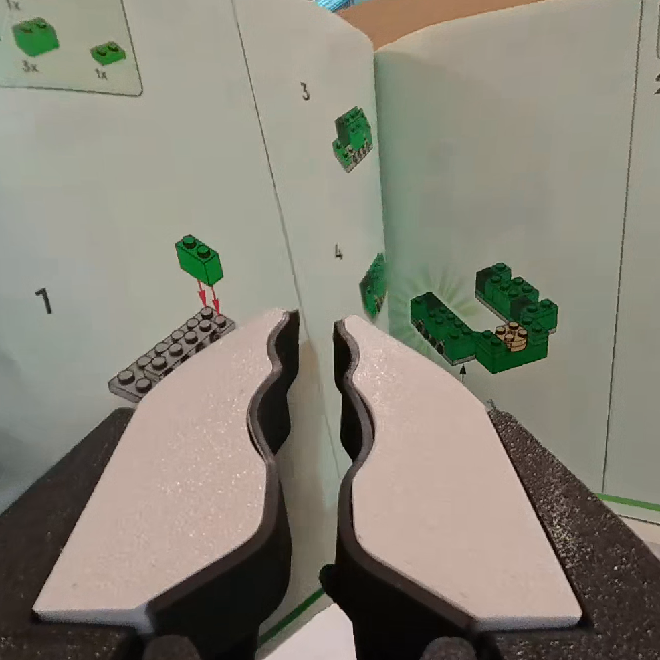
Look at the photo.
Looking at this photo, what's the depth of the point at (268, 323)? In cm, please.

11.8 centimetres.

What's the camera depth reading for the point at (521, 313)? In cm, please.

20.8 centimetres.

I need to know if the point at (584, 453) is closer than 30 centimetres to the camera.

Yes.

Let me know the depth of the point at (434, 187). In cm, please.

23.2 centimetres.

How far from the point at (527, 554) is the point at (268, 323)? In cm, please.

7.0 centimetres.

depth from camera for the point at (527, 554)
In cm, please.

6.9 centimetres.

Looking at this photo, what's the depth of the point at (257, 132)? In cm, please.

16.0 centimetres.

